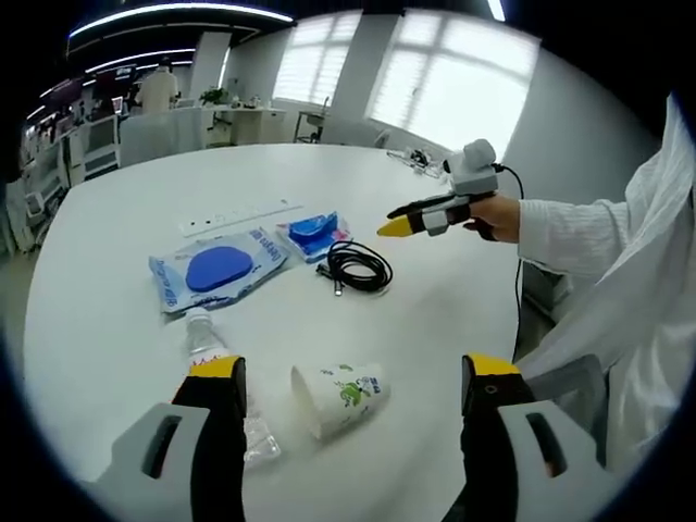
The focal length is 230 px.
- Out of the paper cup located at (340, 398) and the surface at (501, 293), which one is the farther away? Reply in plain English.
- I think the surface at (501, 293).
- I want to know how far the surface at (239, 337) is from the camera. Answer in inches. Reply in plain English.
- 9.6 inches from the camera.
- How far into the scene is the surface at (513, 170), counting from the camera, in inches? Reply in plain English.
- Depth: 66.2 inches.
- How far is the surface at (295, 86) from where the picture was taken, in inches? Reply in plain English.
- 120.0 inches or so.
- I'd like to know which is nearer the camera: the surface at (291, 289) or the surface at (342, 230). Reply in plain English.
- Should be the surface at (291, 289).
